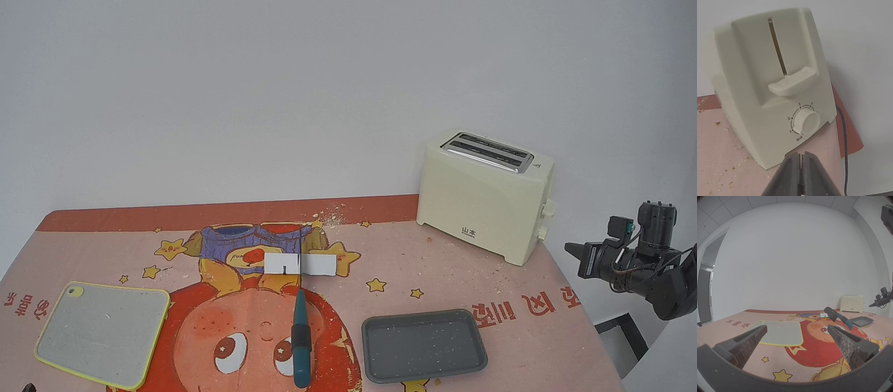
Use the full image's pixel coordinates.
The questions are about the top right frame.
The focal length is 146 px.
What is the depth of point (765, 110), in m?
0.136
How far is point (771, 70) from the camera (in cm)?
14.2
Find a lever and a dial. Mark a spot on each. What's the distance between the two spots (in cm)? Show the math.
Lever: at (792, 80), depth: about 14.3 cm
Dial: at (806, 123), depth: about 15.4 cm
Difference in the image plane: about 4.8 cm
Depth difference = 15.4 - 14.3 = 1.1 cm
Distance = sqrt(difference in the image plane^2 + depth difference^2) = sqrt(4.8^2 + 1.1^2) = 4.9 cm
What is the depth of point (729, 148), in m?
0.197
